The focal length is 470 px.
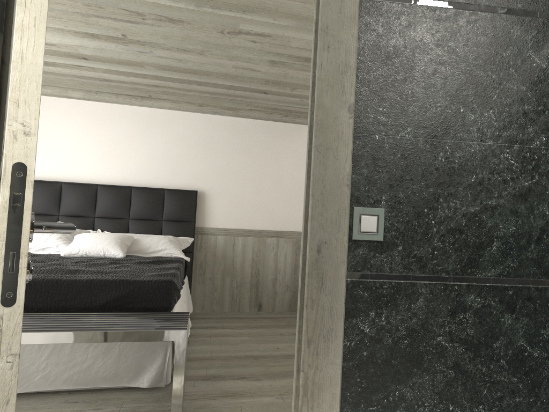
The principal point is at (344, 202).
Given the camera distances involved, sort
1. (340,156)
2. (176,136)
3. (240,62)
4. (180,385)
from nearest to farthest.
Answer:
(340,156) < (180,385) < (240,62) < (176,136)

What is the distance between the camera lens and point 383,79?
1889 mm

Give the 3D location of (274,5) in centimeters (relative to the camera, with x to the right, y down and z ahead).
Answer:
(-50, -140, 332)

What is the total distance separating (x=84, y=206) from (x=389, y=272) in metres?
5.25

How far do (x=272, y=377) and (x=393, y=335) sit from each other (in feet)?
7.51

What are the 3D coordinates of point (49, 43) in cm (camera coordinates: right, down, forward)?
(-270, -146, 429)

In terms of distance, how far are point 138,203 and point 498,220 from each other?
207 inches

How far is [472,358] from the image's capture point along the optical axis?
188cm

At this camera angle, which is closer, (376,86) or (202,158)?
(376,86)

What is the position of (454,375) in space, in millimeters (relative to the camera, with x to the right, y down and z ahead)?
(437, 689, 1871)

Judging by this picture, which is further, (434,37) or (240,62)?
(240,62)

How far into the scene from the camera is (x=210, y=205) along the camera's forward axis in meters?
6.41

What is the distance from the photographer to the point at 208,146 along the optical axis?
6425 millimetres

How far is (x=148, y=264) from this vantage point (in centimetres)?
456

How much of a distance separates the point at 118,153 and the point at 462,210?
545 centimetres

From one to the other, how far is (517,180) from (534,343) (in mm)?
671

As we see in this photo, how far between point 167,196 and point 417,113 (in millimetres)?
4997

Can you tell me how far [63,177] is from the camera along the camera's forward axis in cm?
590

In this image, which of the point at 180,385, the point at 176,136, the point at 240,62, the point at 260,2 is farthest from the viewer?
the point at 176,136

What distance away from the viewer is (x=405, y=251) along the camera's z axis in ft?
6.13

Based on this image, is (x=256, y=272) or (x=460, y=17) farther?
(x=256, y=272)

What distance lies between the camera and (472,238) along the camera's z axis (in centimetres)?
190

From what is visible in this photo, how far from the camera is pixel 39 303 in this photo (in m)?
3.26
